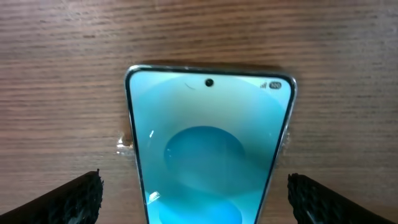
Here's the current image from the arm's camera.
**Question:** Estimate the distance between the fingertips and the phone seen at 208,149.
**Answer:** 0.017 metres

